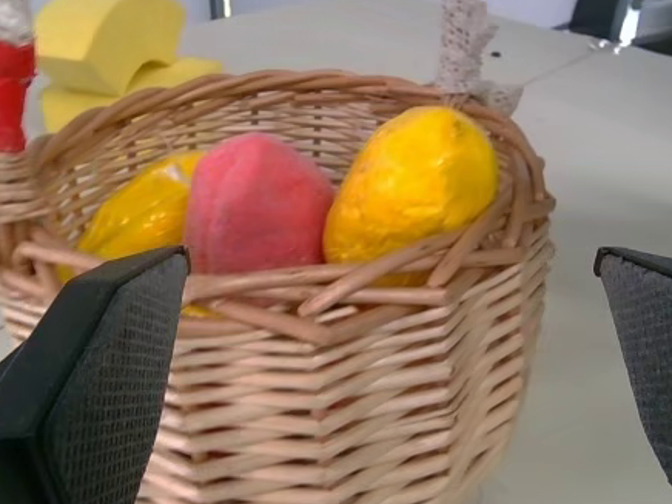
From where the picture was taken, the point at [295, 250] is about 209 mm away.
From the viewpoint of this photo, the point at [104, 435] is 71 mm away.
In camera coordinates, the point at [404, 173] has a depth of 178 mm.
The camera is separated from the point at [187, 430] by 160 mm.
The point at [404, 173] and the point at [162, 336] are 104 mm apart.
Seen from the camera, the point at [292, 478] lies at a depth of 170 mm.
